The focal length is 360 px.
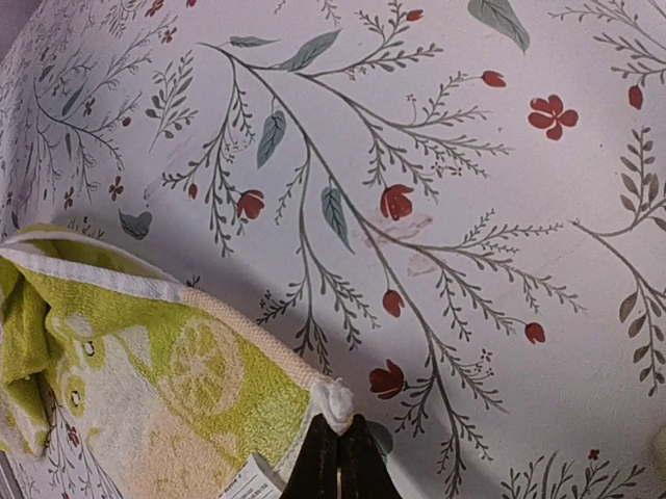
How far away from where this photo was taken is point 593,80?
9.0cm

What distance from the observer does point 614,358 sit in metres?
0.080

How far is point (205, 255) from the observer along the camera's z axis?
131mm

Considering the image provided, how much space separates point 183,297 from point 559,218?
12.4 cm

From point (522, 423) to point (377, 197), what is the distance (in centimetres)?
8.5

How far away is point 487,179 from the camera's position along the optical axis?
0.100 m

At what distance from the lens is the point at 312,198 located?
119 millimetres

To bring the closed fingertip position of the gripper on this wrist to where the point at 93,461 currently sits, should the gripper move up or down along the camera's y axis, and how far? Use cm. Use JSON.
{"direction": "down", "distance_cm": 7.2}

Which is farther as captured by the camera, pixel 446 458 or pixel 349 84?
pixel 349 84

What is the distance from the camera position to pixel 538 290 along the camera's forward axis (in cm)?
9.2

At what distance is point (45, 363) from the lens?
0.150 metres

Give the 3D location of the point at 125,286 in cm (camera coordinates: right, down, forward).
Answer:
(-7.4, 1.4, 11.0)

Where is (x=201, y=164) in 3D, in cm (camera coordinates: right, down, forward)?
(-5.5, -3.4, 13.8)

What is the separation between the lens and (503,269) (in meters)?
0.096

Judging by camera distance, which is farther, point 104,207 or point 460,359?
point 104,207

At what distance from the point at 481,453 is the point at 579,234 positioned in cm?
7.3

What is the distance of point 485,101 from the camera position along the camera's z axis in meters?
0.103

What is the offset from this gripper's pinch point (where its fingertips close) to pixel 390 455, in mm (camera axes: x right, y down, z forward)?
(17, 14, 6)

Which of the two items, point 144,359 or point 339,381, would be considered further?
point 144,359

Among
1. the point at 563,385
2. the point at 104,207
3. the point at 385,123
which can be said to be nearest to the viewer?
the point at 563,385

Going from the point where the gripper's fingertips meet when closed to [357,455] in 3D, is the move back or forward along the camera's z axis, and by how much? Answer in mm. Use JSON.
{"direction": "back", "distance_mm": 23}

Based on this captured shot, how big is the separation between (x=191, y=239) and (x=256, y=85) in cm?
6.8

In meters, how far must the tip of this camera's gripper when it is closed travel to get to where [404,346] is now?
0.031

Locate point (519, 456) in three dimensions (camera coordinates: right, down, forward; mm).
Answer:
(57, 65, 86)

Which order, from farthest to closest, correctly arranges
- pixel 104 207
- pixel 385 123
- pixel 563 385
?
pixel 104 207 > pixel 385 123 > pixel 563 385

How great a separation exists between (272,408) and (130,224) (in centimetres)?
10.8
